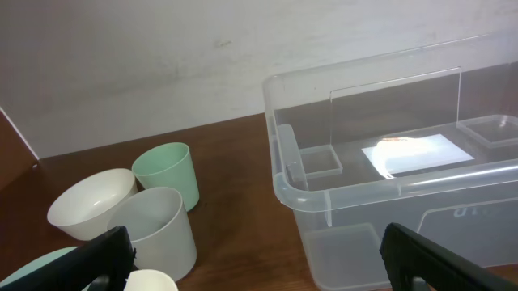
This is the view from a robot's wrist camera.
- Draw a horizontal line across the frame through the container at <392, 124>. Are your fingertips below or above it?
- The fingertips appear below the container at <392, 124> in the frame.
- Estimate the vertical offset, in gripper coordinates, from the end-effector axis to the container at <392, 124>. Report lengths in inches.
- For the arm to point straight at the container at <392, 124>, its up/down shift in gripper coordinates is 3.2 inches down.
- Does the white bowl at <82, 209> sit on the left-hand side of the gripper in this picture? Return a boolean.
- True
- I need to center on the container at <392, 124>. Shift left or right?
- Easy: right.
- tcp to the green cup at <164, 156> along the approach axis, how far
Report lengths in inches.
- Something like 10.2 inches.
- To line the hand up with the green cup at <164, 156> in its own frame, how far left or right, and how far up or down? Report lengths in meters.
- Aligning the claw with the green cup at <164, 156> in the tool frame takes 0.137 meters to the left and 0.106 meters down.
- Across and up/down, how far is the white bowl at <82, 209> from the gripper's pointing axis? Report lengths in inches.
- Go 10.7 inches to the left and 7.5 inches down.
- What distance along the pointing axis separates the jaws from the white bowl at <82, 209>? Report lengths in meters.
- Roughly 0.242 meters ahead of the tips.
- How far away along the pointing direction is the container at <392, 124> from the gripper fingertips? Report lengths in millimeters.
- The container at <392, 124> is 322 millimeters ahead.
